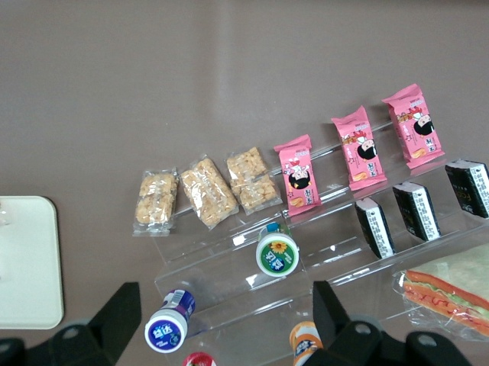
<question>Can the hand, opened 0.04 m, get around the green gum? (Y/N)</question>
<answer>N</answer>
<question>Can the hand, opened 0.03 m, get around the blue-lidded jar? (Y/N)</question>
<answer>N</answer>
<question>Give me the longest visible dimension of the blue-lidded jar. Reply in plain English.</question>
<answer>close to 0.095 m</answer>
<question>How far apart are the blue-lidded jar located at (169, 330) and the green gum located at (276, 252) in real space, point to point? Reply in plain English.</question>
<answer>I'd say 0.180 m.</answer>
